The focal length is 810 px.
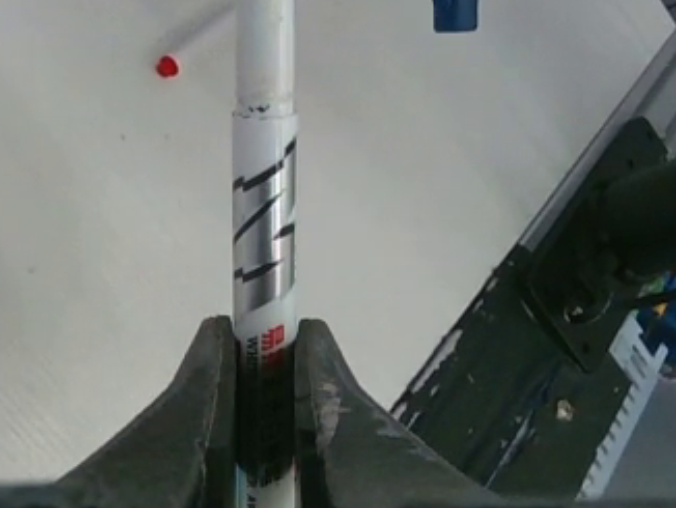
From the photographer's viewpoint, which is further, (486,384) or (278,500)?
(486,384)

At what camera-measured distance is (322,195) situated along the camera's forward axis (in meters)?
0.387

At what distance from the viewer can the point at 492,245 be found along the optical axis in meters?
0.453

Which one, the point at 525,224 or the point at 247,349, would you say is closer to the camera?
the point at 247,349

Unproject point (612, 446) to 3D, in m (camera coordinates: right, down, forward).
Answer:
(0.153, 0.108, 0.468)

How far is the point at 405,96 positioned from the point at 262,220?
0.336m

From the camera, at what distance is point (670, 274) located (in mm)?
544

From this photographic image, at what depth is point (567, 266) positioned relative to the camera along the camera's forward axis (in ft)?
1.548

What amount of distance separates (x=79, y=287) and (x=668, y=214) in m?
0.319

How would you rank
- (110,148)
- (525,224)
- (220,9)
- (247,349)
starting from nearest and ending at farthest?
(247,349), (110,148), (220,9), (525,224)

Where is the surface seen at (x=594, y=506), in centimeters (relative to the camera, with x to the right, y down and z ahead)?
(1.1, 1.1, 3.5)

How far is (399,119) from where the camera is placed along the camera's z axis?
432 millimetres

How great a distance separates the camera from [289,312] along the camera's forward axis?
12.5 cm

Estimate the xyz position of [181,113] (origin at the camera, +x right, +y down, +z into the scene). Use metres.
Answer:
(-0.069, -0.062, 0.349)

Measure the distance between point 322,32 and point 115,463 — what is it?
358 millimetres

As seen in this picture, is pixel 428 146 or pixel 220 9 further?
pixel 428 146

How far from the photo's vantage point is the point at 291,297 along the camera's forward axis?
4.94 inches

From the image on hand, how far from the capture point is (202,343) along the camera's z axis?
129 mm

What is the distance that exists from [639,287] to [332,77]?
0.233 m

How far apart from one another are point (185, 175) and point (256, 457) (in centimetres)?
23.1

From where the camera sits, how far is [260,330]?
12.3 centimetres

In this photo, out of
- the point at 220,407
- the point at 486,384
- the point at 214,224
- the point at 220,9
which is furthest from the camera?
the point at 486,384

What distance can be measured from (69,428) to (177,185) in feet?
0.358
